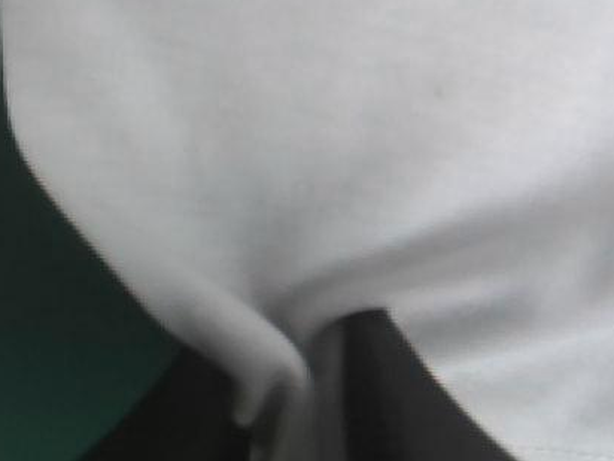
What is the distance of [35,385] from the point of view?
0.393ft

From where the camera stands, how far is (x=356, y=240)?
0.337 ft

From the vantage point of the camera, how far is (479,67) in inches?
3.66

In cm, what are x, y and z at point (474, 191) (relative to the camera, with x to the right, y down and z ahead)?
(2.3, -0.5, 10.0)

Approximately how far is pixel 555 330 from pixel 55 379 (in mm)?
78

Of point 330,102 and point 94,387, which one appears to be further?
point 94,387

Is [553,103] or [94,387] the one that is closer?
[553,103]

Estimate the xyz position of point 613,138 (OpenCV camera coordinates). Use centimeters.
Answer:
(4.1, -1.2, 9.8)

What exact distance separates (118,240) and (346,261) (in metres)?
0.03

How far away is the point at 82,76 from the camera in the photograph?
91 mm

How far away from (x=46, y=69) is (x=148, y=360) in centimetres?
4.8

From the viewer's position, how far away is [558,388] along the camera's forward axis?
120mm

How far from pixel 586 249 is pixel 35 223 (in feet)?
0.26

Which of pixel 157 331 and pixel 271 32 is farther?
pixel 157 331

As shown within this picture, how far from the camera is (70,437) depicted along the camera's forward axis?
12.6 cm

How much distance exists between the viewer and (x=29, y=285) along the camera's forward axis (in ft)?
0.35

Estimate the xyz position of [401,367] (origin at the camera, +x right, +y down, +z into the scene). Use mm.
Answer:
(12, 18, 99)

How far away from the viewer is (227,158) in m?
0.10

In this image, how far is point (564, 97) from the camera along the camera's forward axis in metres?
0.10

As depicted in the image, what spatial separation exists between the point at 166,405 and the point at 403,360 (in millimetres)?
32

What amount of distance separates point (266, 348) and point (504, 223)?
3.8 cm
